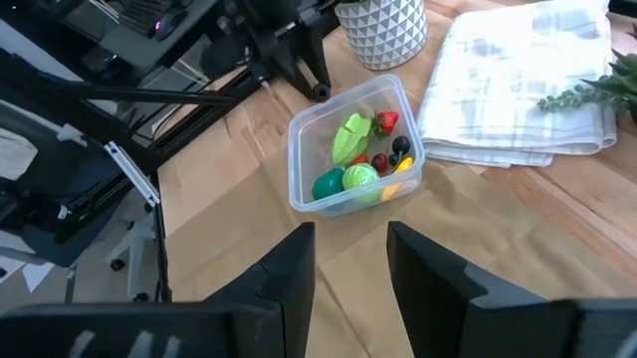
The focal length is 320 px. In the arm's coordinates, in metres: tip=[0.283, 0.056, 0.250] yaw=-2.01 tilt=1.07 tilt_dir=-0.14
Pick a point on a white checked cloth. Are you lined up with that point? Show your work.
White checked cloth: at (521, 51)
Going straight down, the gripper lands at: (468, 350)
Error right in the picture ≈ 0.152 m
Error up in the picture ≈ 0.337 m
Picture right, in the arm's axes = (cos(yaw), sin(yaw)) = (cos(-2.01), sin(-2.01)) = (-0.425, -0.905)
Picture up, in the arm's axes = (-sin(yaw), cos(yaw)) = (0.905, -0.425)
Move = error right × picture right + error up × picture up = 0.152 × (-0.425, -0.905) + 0.337 × (0.905, -0.425) = (0.240, -0.281) m
Target = tip + move = (0.283, 0.056) + (0.240, -0.281) = (0.523, -0.225) m
Length of the move = √(0.240² + (-0.281)²) = 0.370 m
Lined up (within 0.02 m)? 0.370 ≥ 0.02, so no
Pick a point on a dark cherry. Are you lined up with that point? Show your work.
Dark cherry: at (401, 144)
Going straight down, the gripper lands at: (468, 350)
Error right in the picture ≈ -0.021 m
Error up in the picture ≈ 0.240 m
Picture right, in the arm's axes = (cos(yaw), sin(yaw)) = (cos(-2.01), sin(-2.01)) = (-0.425, -0.905)
Picture up, in the arm's axes = (-sin(yaw), cos(yaw)) = (0.905, -0.425)
Move = error right × picture right + error up × picture up = -0.021 × (-0.425, -0.905) + 0.240 × (0.905, -0.425) = (0.226, -0.083) m
Target = tip + move = (0.283, 0.056) + (0.226, -0.083) = (0.509, -0.027) m
Length of the move = √(0.226² + (-0.083)²) = 0.241 m
Lined up (within 0.02 m)? 0.241 ≥ 0.02, so no
